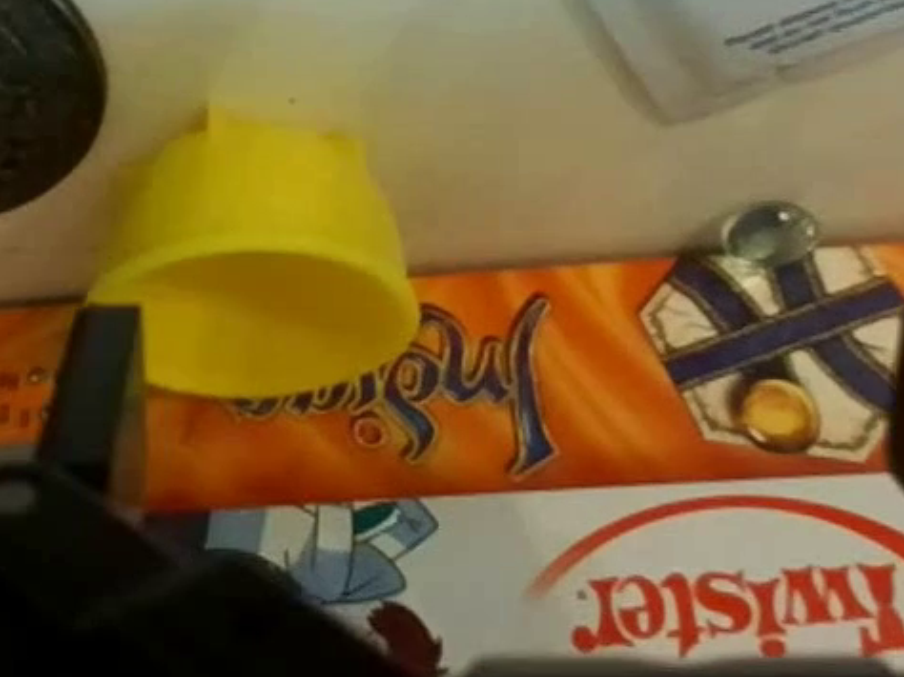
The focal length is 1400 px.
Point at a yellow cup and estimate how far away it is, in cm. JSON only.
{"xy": [309, 319], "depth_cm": 25.7}
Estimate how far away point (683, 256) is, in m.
0.286
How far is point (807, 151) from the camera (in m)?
0.261
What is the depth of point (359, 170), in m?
0.246
